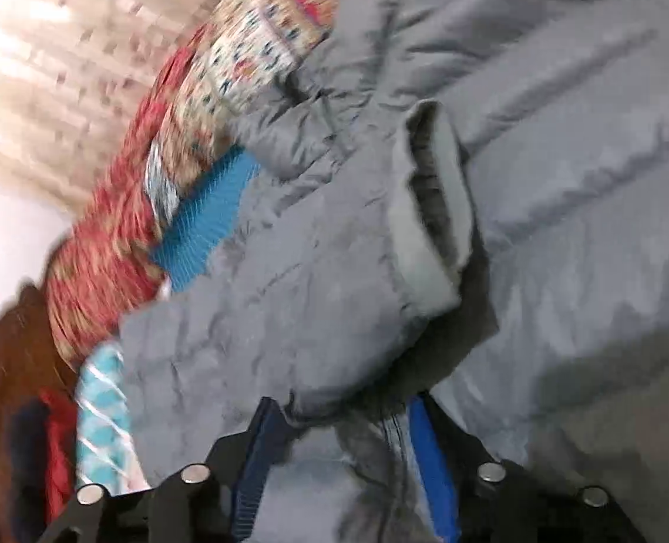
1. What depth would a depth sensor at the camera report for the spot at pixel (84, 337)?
0.826 m.
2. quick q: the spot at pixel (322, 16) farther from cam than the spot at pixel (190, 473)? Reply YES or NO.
YES.
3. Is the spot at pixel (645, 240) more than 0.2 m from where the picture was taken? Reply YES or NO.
NO.
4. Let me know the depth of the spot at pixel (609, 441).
0.065 m.
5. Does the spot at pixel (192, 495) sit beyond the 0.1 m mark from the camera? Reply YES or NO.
NO.
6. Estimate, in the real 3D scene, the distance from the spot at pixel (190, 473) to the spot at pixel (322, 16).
0.473 m.
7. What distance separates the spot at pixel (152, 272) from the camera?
0.713 m.
